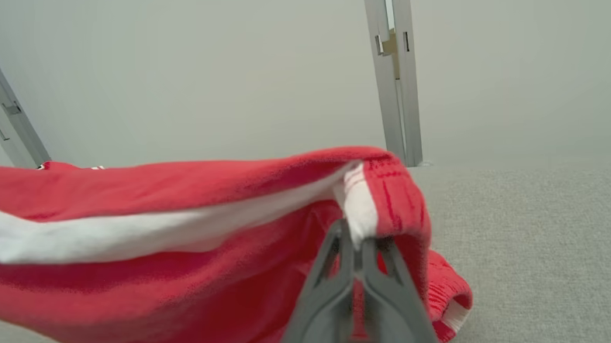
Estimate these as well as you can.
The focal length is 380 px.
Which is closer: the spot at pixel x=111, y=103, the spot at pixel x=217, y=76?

The spot at pixel x=217, y=76 is closest.

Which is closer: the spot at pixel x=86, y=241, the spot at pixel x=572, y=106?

The spot at pixel x=86, y=241 is closest.

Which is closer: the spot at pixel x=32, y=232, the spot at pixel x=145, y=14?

The spot at pixel x=32, y=232 is closest.

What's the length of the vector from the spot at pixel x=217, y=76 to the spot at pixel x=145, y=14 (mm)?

approx 193 mm

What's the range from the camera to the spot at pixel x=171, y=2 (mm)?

Estimated at 832 mm.

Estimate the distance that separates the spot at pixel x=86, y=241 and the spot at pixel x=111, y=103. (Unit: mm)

Straight line: 986 mm.

